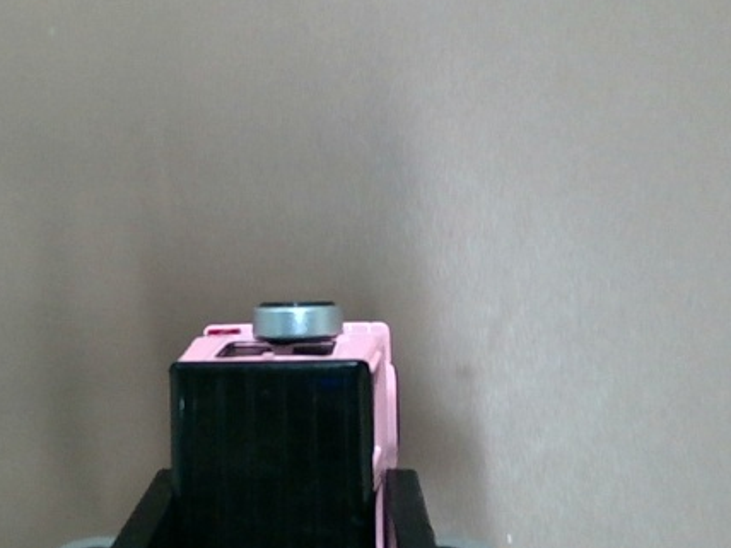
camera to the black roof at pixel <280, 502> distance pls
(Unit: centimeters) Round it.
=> about 13 centimeters
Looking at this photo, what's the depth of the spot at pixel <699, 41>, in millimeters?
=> about 183 millimeters
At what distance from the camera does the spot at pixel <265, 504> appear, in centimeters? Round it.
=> about 13 centimeters
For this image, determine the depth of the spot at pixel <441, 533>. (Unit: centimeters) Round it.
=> about 18 centimeters
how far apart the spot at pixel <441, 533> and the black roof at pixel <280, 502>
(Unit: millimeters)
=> about 68 millimeters
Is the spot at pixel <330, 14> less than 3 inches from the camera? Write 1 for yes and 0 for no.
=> 0
